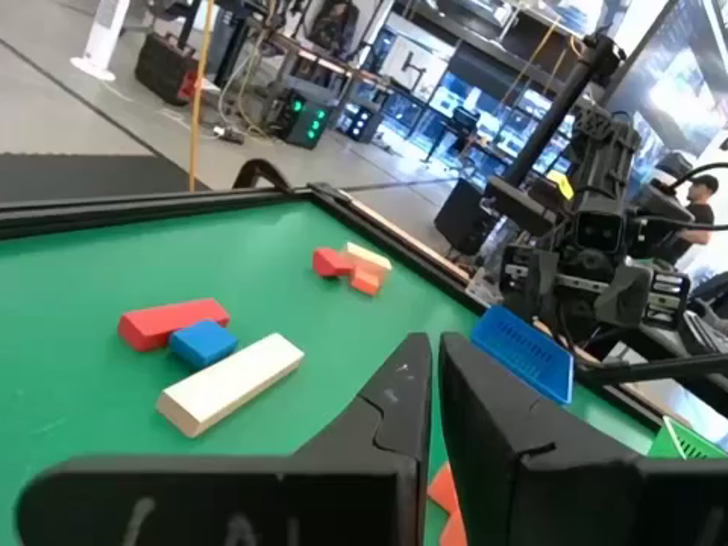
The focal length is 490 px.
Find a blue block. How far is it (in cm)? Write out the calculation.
Location: (203, 342)
Edge pixels: (178, 354), (229, 332)
Apparent size = √((229 − 178)² + (354 − 332)²) = 56 px
Physical size ≈ 3.7 cm
Depth = focal length × physical size ÷ apparent size = 490 × 3.7 ÷ 56 = 32.4 cm
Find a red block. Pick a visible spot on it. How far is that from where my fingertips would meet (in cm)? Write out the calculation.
Where the fingertips would meet: pixel (433, 363), depth ≈ 11.0 cm
Red block: pixel (146, 326), depth ≈ 30.9 cm
Forward = object depth − fingertip depth = 30.9 − 11.0 = 19.9 cm
Right of the fingertips ≈ -16.3 cm
Down from the fingertips ≈ 1.2 cm
Distance = √(forward² + right² + down²) = √(19.9² + (-16.3)² + 1.2²) = 25.8 cm
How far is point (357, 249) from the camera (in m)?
0.600
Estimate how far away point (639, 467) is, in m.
0.035
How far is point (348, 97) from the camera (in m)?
5.160
